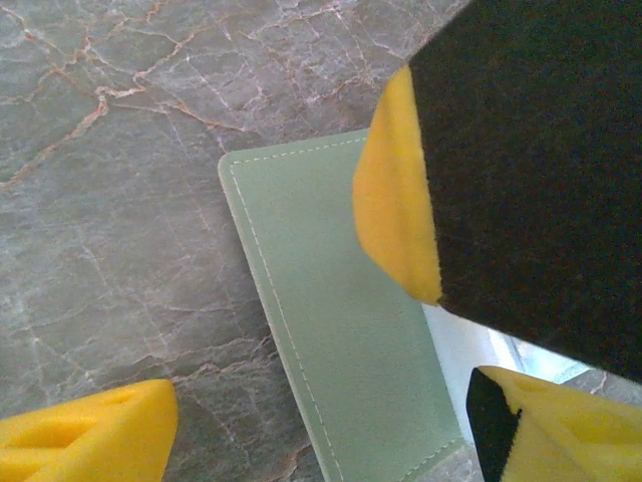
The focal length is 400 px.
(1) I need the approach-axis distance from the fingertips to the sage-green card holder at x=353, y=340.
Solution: Roughly 2.8 cm.
